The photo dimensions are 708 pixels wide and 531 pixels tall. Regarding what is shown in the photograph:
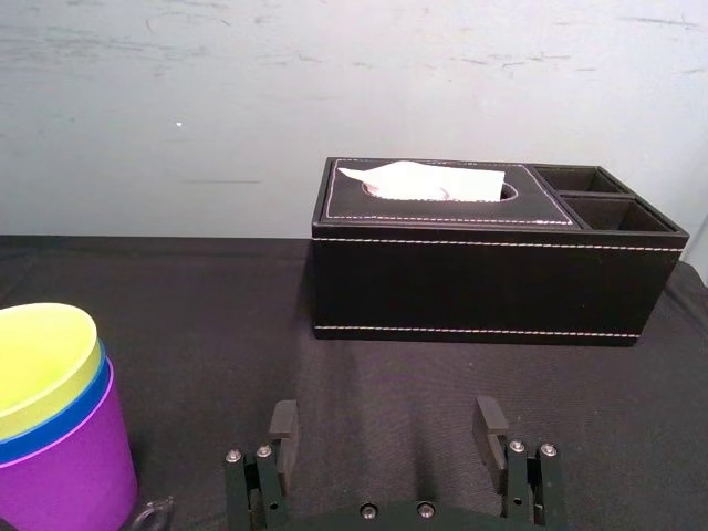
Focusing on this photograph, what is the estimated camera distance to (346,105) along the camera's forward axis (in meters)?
0.622

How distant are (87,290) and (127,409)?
0.491 ft

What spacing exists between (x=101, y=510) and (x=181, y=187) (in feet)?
1.901

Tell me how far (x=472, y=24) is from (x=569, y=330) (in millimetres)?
444

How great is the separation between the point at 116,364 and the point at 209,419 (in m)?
0.088

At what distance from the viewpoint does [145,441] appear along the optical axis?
248 mm

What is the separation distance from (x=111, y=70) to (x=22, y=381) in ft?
1.824

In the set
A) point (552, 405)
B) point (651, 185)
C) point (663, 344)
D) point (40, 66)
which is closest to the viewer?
point (552, 405)

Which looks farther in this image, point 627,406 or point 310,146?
point 310,146

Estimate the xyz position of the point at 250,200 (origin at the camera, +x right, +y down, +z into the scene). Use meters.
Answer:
(-0.174, -0.116, 0.704)

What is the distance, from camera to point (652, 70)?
0.595 meters

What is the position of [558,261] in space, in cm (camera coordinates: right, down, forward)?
(12.9, -0.7, 28.1)

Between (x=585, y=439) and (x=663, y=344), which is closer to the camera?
(x=585, y=439)

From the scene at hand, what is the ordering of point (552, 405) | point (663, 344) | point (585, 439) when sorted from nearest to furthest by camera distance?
point (585, 439) < point (552, 405) < point (663, 344)

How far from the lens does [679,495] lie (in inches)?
9.10

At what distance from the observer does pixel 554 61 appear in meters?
0.589

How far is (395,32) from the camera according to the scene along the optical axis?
57.1cm

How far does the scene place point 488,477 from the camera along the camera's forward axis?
0.236 meters

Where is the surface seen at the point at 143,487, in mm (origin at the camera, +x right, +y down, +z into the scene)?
(-112, 112, 225)

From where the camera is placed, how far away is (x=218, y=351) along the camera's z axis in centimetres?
31.0

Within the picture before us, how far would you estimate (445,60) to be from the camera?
58.9 centimetres

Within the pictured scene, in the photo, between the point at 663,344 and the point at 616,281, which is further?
the point at 663,344

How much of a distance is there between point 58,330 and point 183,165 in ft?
1.769
